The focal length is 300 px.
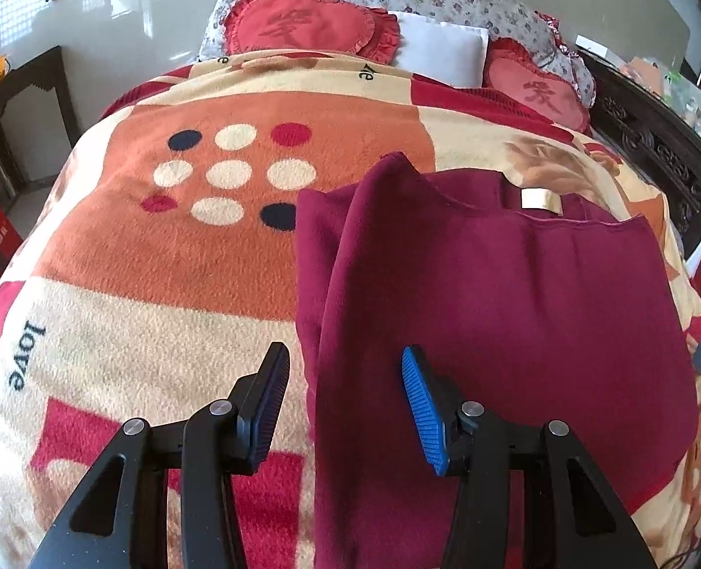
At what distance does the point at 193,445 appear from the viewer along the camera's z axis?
61 mm

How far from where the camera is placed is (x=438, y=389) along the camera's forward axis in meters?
0.090

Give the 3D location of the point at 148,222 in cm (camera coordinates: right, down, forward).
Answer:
(-15.2, -4.6, 18.7)

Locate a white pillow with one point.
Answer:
(442, 53)

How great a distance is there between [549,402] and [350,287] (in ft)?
0.433

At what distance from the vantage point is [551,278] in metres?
0.175

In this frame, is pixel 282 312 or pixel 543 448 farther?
pixel 282 312

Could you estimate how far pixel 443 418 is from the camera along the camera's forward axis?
0.252ft

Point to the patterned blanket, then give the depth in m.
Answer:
(177, 264), 0.178 m

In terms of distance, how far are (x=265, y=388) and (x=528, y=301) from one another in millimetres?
155

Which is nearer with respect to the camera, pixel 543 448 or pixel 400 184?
pixel 543 448

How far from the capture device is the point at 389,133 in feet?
0.793

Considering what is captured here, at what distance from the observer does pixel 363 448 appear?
0.381 feet

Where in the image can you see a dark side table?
(15, 86)

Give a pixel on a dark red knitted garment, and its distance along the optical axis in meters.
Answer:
(519,313), 0.158 meters

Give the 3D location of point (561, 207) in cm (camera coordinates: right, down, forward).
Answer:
(19.4, -7.0, 22.1)

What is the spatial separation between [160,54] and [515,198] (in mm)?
1376

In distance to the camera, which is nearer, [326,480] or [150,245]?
[326,480]

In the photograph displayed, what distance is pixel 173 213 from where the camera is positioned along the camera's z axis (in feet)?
0.650

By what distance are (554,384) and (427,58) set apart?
0.726 metres

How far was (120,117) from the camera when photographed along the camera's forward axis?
0.795ft
